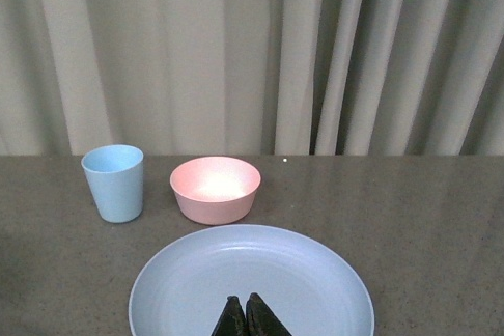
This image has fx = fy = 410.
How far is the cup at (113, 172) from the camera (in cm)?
53.8
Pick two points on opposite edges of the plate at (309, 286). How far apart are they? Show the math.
True size ~ 22.2 cm
Edge pixels: (128, 308), (371, 303)
Size in the image = sqrt((371 - 128)**2 + (308 - 303)**2) = 243 px
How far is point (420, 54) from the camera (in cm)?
60.8
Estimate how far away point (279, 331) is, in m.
0.084
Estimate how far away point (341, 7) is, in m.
0.568
